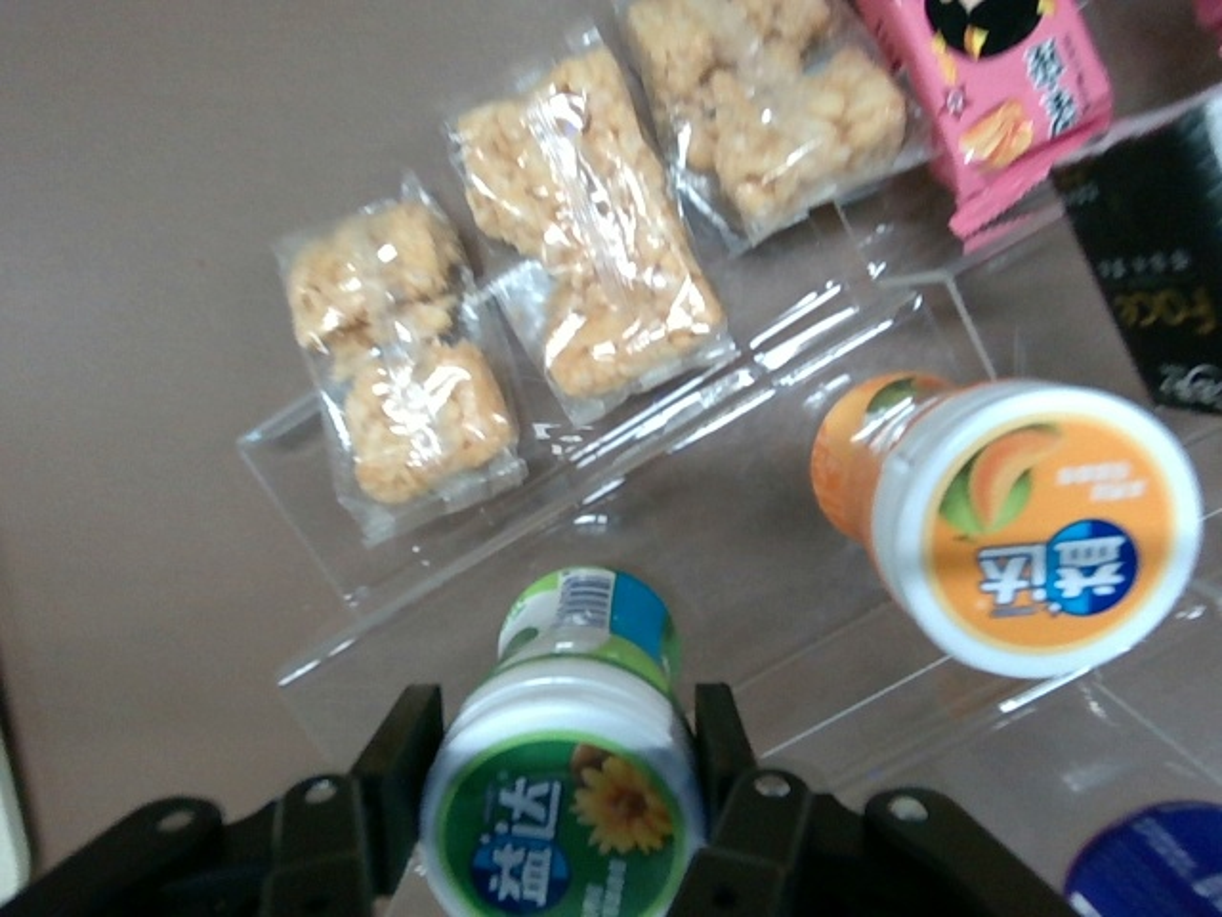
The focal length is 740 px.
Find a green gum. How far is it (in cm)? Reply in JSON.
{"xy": [554, 803], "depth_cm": 13.0}
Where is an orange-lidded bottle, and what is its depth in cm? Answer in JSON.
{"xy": [1032, 526], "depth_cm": 13.2}
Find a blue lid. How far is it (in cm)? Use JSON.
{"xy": [1156, 870], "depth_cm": 14.8}
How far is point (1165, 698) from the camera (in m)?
0.305
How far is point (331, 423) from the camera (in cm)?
26.6
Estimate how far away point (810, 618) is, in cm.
30.9
